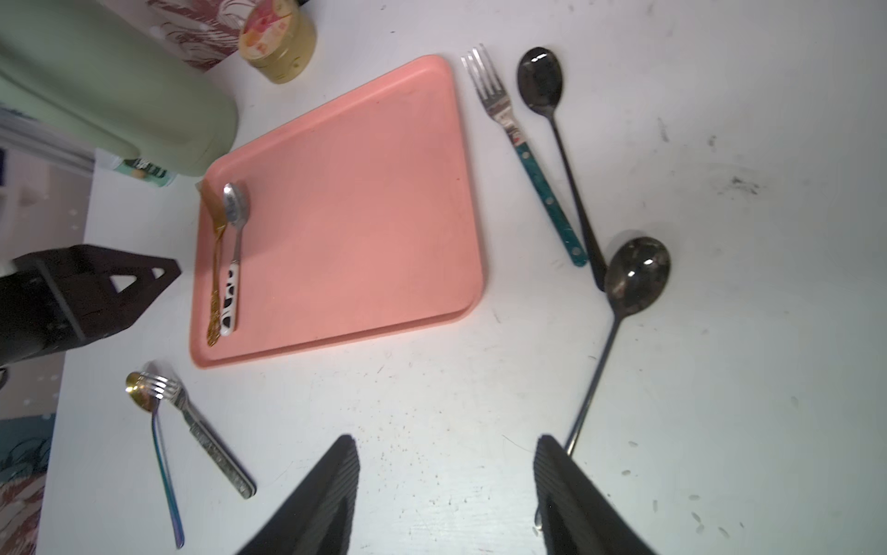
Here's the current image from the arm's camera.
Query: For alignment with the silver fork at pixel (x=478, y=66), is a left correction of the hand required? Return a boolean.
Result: False
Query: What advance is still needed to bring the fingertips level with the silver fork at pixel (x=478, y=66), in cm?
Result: Roughly 31.3 cm
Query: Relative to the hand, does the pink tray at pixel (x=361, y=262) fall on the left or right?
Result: Left
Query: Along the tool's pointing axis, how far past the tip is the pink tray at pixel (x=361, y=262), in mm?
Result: Roughly 234 mm
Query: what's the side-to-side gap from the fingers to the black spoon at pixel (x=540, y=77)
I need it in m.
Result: Right: 0.083 m
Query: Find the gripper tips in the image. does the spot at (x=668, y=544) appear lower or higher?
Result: Lower
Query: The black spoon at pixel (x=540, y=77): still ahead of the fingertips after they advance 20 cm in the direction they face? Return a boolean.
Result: True
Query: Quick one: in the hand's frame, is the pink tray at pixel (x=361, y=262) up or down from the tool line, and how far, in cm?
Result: Down: 4.8 cm
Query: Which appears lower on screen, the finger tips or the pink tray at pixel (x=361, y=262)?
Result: The finger tips
